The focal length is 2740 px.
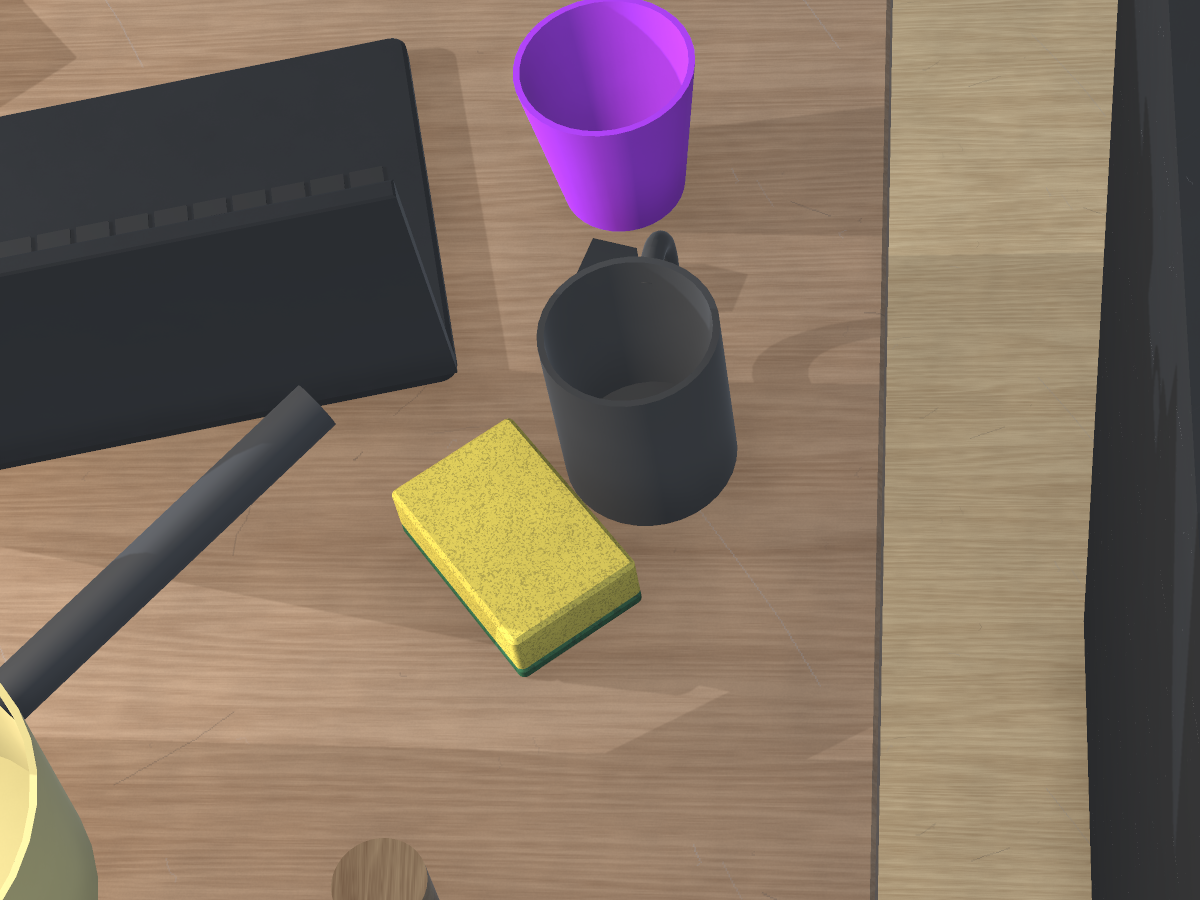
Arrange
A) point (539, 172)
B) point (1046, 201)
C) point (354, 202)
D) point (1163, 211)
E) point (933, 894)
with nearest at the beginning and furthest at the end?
1. point (354, 202)
2. point (1163, 211)
3. point (539, 172)
4. point (933, 894)
5. point (1046, 201)

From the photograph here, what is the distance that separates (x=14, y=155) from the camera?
1.336 m

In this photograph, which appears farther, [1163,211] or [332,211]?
[1163,211]

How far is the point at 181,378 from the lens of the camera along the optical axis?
1188mm

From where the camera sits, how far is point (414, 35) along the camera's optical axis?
136.4cm

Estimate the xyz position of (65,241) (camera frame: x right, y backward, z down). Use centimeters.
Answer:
(-25.4, -130.1, -9.9)

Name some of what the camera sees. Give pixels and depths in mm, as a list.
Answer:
- sponge [517,547]: 1156 mm

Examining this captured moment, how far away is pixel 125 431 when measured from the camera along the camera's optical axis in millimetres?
1231

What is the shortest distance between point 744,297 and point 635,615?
17.2cm

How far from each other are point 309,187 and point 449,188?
6.7 cm

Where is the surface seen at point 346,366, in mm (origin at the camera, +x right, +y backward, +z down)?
(-112, -1208, -37)

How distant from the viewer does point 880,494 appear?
1.186m

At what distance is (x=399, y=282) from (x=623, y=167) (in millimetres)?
144

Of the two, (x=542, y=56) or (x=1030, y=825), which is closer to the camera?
(x=542, y=56)

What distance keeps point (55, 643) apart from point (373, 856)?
151 mm

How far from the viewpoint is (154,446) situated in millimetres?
1245

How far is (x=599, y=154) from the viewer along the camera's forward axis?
121.8 centimetres

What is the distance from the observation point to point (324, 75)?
1341mm
